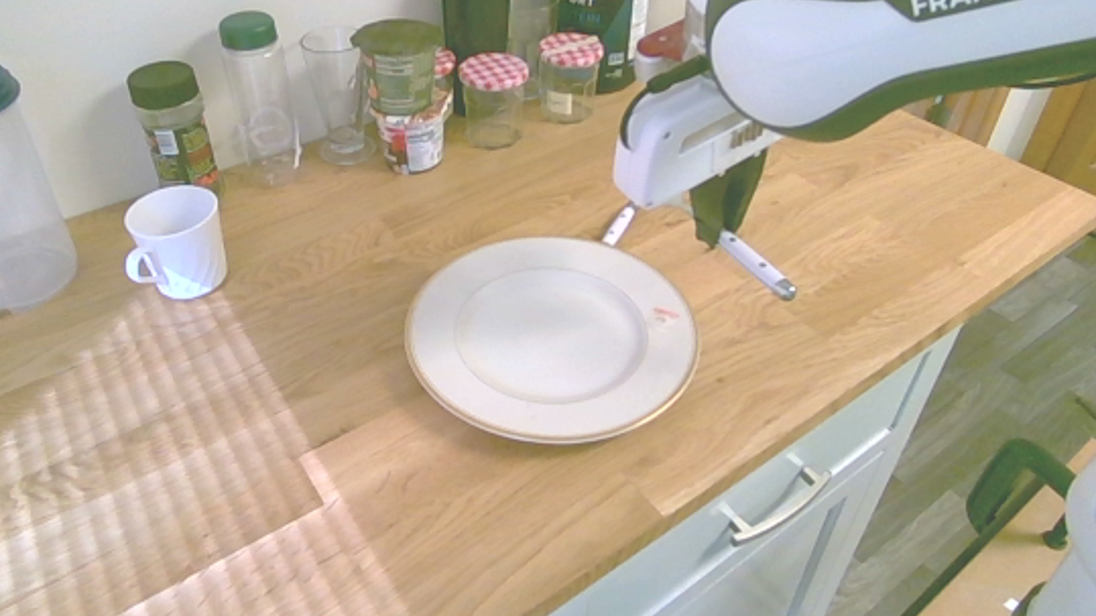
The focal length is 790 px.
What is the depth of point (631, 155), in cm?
52.3
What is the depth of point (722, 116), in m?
0.529
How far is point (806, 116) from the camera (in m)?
0.368
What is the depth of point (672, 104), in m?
0.507
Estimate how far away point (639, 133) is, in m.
0.510
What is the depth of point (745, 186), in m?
0.608
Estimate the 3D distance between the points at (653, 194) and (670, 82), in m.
0.078
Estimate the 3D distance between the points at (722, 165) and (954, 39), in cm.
24.9
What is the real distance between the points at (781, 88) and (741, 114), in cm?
17.9
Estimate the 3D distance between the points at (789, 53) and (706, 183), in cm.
24.4
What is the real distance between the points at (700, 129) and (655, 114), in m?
0.040
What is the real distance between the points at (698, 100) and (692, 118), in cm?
1.2
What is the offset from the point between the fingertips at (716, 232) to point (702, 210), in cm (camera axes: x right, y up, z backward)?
-2.0, 1.8, 3.0
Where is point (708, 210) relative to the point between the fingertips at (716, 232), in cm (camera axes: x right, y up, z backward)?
-1.8, 1.7, 4.0
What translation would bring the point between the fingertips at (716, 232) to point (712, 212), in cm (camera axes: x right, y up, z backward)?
-1.6, 1.6, 4.4
